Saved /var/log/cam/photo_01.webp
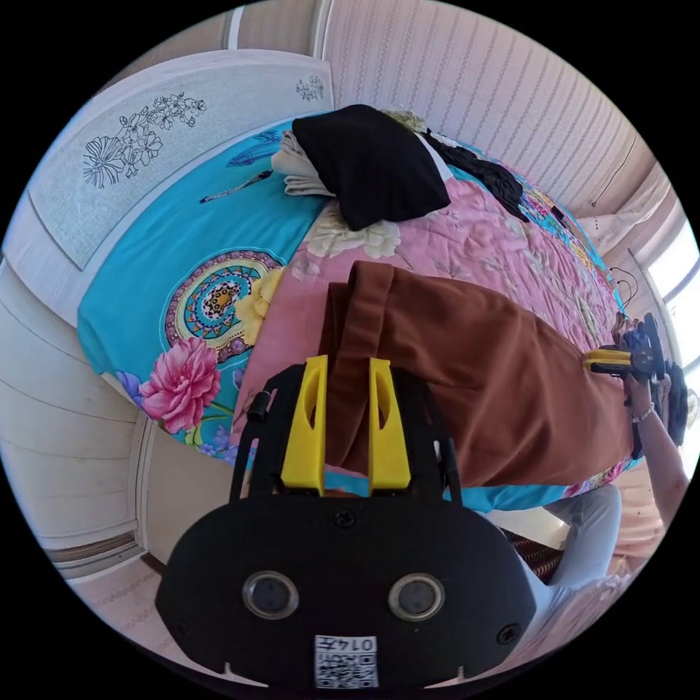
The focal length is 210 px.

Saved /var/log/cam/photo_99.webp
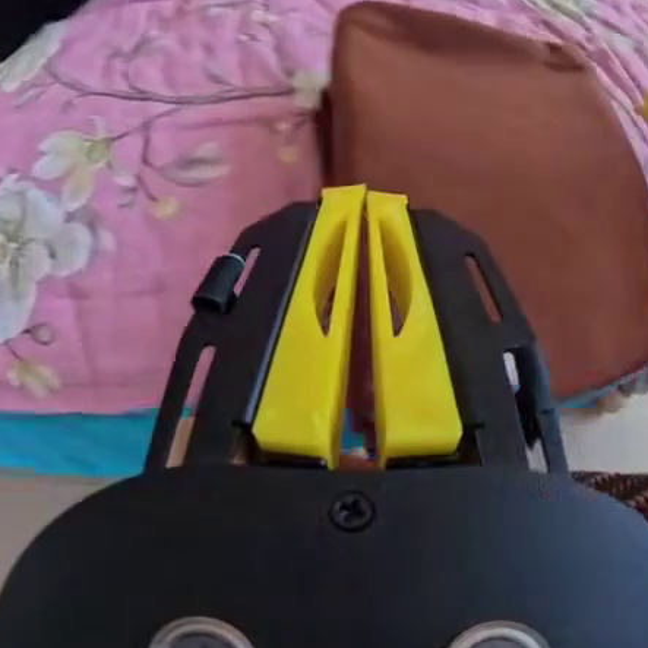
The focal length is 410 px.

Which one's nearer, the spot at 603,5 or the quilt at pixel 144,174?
The quilt at pixel 144,174
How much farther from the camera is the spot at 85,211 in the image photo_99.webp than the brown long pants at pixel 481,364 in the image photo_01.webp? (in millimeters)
99 mm
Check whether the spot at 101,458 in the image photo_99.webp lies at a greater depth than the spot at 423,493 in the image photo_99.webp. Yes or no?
Yes
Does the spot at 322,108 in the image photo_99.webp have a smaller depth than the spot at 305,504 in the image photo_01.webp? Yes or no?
No
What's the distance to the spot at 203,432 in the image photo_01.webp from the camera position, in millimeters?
196 mm
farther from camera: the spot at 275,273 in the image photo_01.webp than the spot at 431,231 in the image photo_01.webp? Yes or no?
No
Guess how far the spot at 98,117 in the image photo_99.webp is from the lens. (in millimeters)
281 mm
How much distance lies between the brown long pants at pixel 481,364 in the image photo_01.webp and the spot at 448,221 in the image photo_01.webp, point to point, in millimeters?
347 mm
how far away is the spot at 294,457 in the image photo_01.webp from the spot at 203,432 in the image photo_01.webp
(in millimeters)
211 mm
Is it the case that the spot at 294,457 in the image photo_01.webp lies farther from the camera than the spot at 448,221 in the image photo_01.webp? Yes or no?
No
